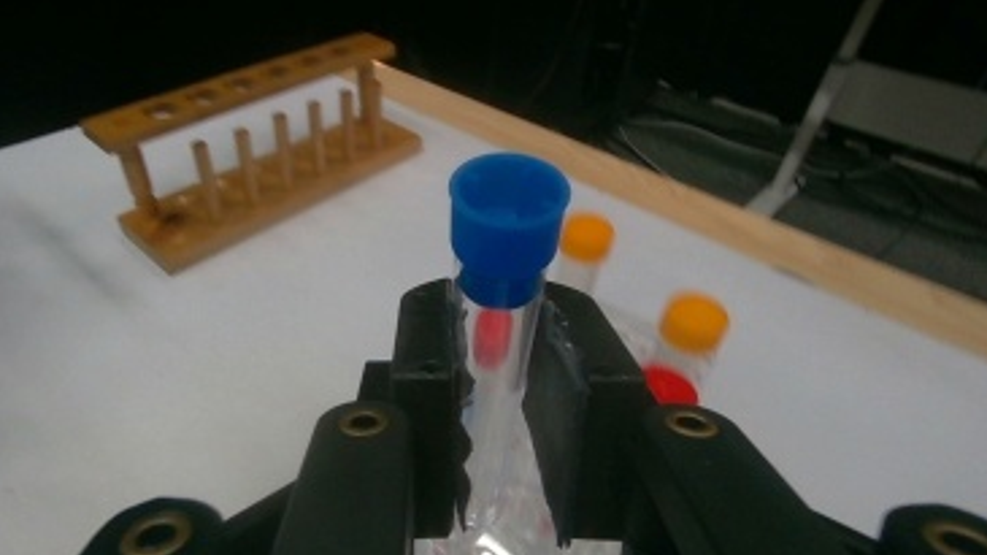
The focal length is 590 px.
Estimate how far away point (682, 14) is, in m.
1.916
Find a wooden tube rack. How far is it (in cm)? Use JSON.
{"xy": [185, 226], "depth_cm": 40.0}
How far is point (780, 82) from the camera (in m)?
1.929
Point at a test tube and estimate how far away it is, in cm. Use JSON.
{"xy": [509, 185], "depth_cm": 6.7}
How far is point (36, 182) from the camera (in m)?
0.461
